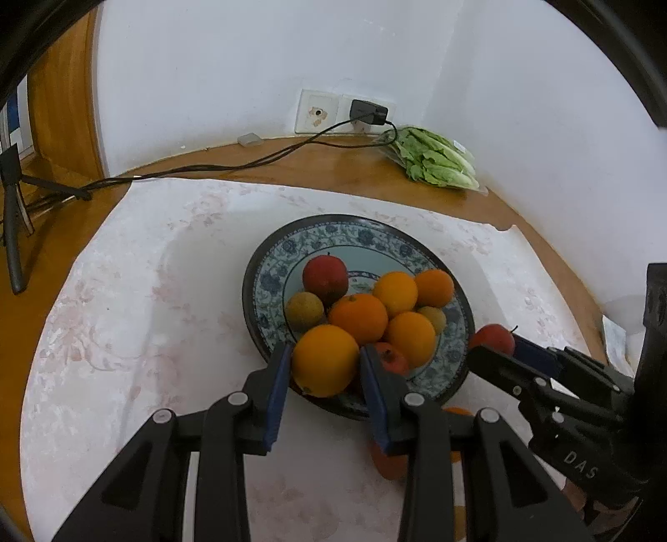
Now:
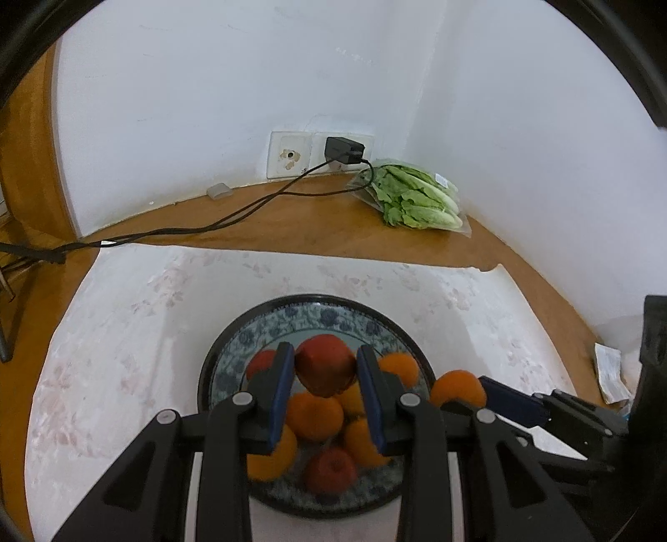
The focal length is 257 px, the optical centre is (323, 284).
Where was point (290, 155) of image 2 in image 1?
[318, 113]
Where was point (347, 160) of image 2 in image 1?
[371, 120]
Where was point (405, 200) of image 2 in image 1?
[426, 159]
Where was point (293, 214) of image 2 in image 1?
[322, 161]
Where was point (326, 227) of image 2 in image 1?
[354, 174]
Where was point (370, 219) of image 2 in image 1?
[394, 173]
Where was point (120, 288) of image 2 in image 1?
[154, 211]
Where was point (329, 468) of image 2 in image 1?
[381, 356]
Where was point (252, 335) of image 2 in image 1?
[295, 245]
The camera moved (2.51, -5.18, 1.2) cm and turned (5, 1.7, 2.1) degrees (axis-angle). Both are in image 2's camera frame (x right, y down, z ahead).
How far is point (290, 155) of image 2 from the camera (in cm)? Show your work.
Same point in image 1: (318, 113)
Lens distortion: too large to triangulate
Depth ~ 41.0 cm
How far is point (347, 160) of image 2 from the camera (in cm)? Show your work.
Same point in image 1: (371, 120)
Lens distortion: too large to triangulate
Depth ~ 41.7 cm
